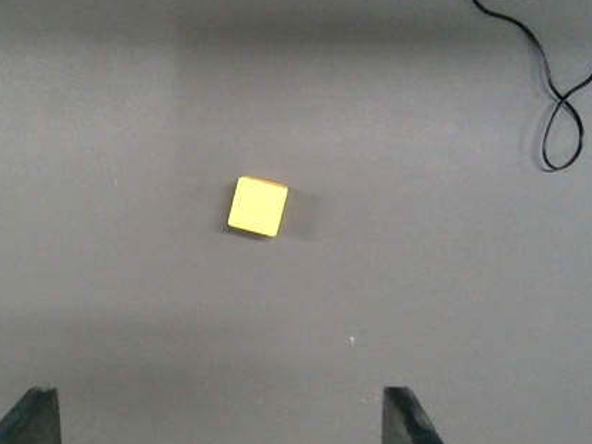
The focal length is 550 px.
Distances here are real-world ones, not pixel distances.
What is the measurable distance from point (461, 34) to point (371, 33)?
3.67 inches

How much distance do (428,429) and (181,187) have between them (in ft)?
1.627

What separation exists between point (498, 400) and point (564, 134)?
293 mm

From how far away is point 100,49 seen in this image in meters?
0.578

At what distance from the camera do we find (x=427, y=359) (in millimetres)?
618

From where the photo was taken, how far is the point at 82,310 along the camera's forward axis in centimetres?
60.2

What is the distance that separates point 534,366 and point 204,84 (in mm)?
468

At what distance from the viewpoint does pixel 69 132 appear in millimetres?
584

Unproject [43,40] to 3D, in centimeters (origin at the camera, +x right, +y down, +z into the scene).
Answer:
(-27.6, -19.8, 57.5)

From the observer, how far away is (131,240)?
59.6 cm

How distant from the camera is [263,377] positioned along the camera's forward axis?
0.614 metres

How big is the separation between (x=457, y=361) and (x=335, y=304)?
0.478 ft

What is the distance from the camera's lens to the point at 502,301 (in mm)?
615

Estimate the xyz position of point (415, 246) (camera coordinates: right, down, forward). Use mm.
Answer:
(127, 26, 606)

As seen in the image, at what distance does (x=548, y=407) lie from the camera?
0.627 metres

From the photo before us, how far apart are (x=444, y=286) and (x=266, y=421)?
0.809 ft

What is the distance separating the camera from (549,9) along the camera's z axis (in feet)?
1.938

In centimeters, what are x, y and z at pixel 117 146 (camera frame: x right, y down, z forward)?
(-19.5, -8.3, 58.7)
